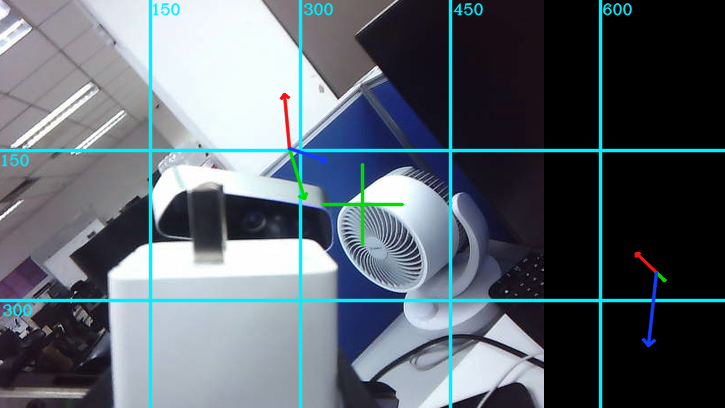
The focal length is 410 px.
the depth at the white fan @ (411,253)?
The depth is 25.0in.
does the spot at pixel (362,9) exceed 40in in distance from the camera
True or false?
true
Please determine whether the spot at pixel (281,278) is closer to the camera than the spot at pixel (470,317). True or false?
true
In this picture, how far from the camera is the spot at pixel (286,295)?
Estimated at 3.2in.
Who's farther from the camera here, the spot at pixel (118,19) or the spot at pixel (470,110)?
My answer is the spot at pixel (118,19).
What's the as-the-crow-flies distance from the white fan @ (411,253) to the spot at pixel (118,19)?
59.0in or so.
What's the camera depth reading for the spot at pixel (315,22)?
Its depth is about 72.7in.
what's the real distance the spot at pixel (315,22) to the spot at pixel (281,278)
approx 77.4in
